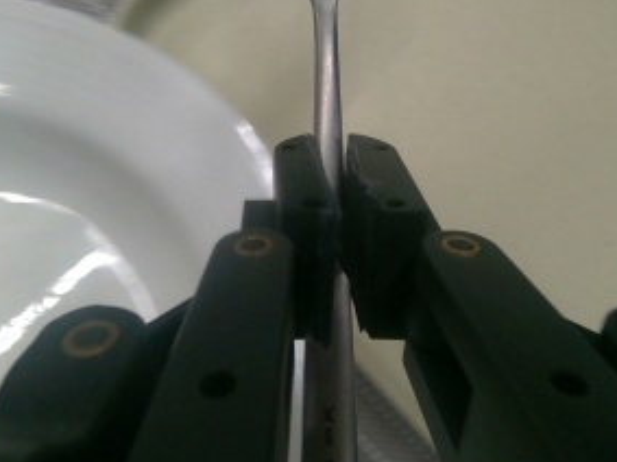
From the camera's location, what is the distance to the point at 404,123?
16.8cm

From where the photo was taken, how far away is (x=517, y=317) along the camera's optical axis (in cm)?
6.5

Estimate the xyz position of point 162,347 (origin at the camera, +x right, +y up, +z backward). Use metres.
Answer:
(-0.021, -0.017, -0.068)

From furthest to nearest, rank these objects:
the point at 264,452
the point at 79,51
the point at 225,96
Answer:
1. the point at 225,96
2. the point at 79,51
3. the point at 264,452

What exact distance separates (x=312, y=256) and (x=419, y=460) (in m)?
0.113

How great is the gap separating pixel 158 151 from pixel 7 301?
2.63 inches

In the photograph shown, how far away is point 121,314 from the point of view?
6.7cm

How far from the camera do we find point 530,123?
17.4 centimetres

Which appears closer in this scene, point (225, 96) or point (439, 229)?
point (439, 229)

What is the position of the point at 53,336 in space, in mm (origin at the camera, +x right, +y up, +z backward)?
(-35, -14, -63)

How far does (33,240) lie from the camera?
143 millimetres

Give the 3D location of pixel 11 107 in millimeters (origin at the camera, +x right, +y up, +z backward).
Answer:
(-83, 35, -129)

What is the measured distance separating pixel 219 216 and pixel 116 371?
78 mm

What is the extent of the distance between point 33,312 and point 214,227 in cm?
6.4

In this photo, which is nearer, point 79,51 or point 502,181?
point 79,51

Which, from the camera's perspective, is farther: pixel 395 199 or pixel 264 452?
pixel 395 199

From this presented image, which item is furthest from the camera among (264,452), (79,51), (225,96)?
(225,96)

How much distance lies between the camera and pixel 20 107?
0.423ft

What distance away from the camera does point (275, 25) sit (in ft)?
0.553

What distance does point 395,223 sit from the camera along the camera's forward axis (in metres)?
0.082

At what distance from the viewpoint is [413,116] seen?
0.168 meters

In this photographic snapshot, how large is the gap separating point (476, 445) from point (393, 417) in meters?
0.106

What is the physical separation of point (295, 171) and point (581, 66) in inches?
5.72
